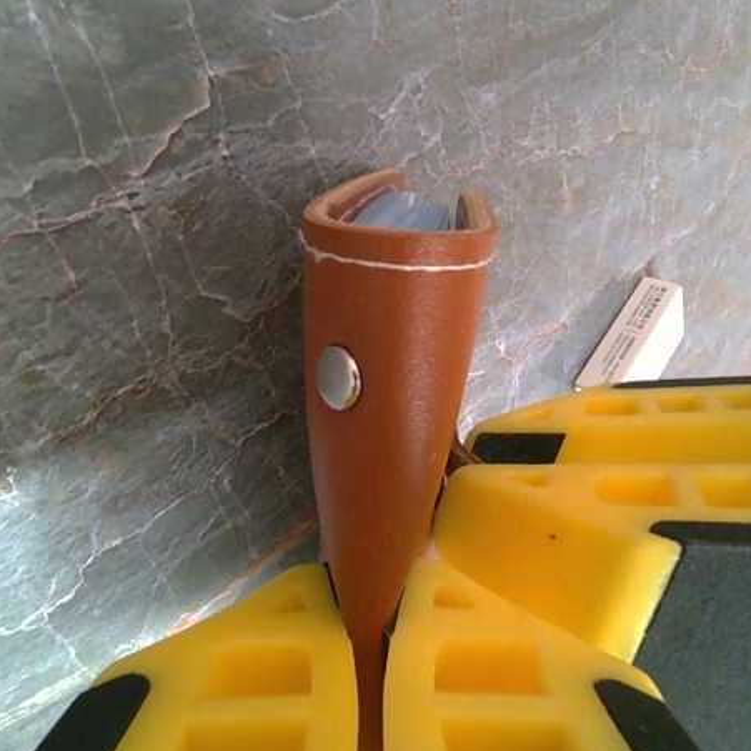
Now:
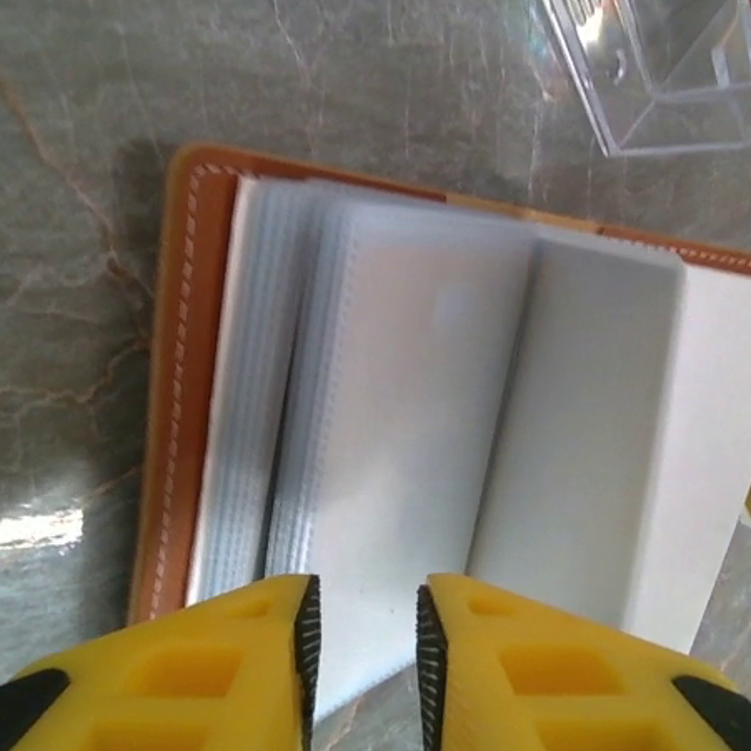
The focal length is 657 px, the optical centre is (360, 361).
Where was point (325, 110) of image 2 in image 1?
out of view
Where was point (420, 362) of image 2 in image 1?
out of view
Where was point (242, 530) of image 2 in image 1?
out of view
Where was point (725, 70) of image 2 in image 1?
out of view
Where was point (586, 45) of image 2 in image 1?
out of view
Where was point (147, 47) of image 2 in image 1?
out of view
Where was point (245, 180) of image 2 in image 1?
moved
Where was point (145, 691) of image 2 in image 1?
on the gripper
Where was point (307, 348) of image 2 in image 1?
out of view
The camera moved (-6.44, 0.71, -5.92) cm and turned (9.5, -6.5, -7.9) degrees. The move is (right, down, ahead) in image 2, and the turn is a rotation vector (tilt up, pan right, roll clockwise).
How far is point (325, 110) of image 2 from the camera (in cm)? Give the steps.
Match in image 1: out of view, so can't triangulate
Depth ≈ 11.3 cm
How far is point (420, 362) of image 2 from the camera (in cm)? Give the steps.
Match in image 1: out of view, so can't triangulate
Depth ≈ 11.6 cm
